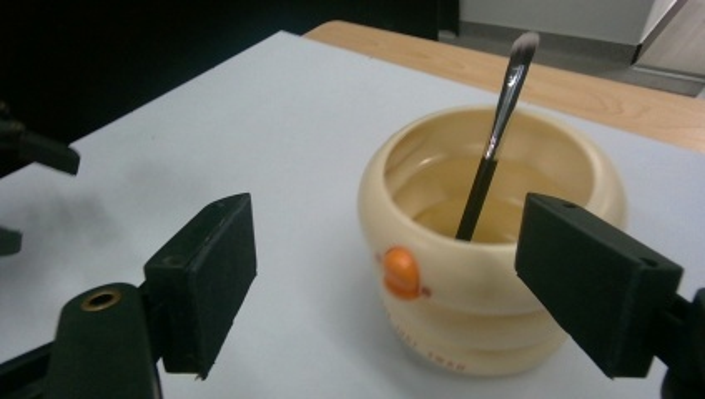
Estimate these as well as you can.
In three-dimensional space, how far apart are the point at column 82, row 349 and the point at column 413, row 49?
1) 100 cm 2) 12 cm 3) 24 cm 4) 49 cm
4

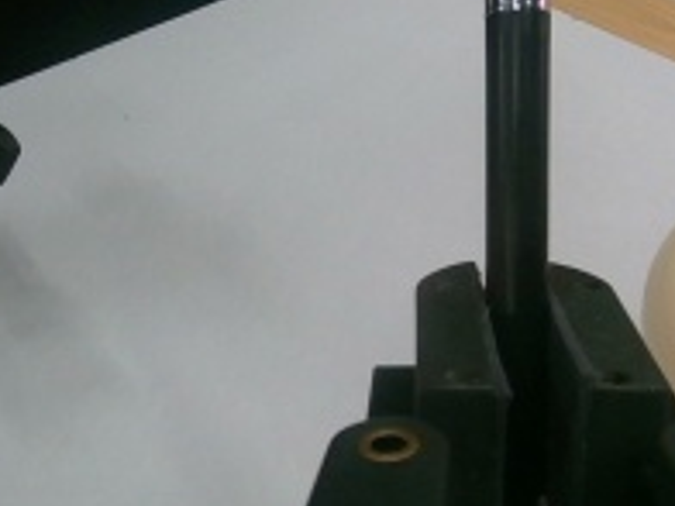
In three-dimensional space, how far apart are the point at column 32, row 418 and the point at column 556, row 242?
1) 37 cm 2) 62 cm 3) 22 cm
3

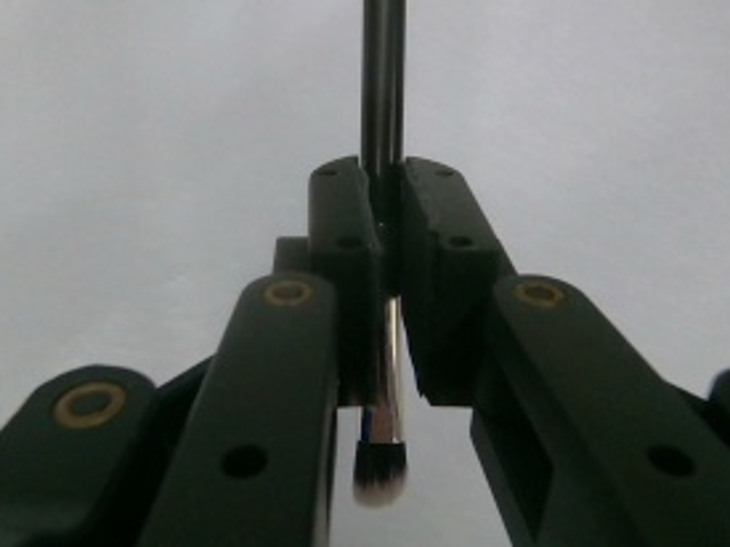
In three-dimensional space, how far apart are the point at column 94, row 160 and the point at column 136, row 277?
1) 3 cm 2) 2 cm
1

